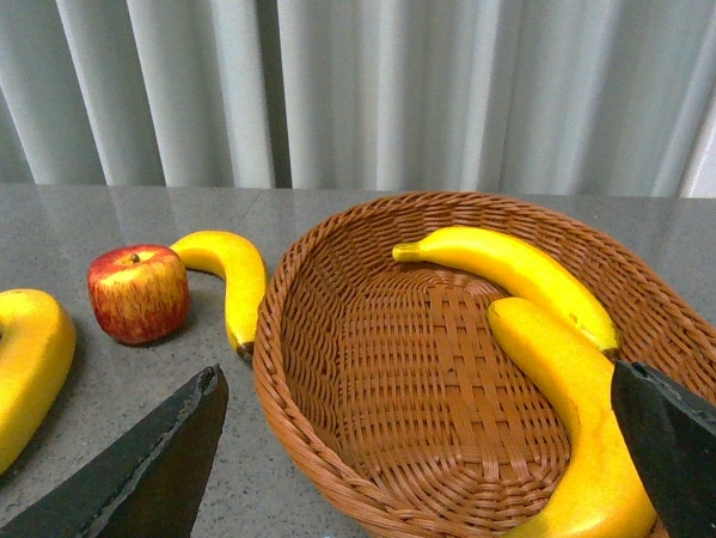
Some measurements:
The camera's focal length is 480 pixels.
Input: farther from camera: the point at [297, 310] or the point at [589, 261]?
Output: the point at [589, 261]
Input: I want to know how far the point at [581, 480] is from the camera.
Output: 20.0 cm
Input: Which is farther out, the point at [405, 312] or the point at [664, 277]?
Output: the point at [664, 277]
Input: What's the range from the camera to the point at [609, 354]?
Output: 28.9 cm
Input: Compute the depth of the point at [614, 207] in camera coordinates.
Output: 58.9 cm
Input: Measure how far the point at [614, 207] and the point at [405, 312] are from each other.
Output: 37.6 cm
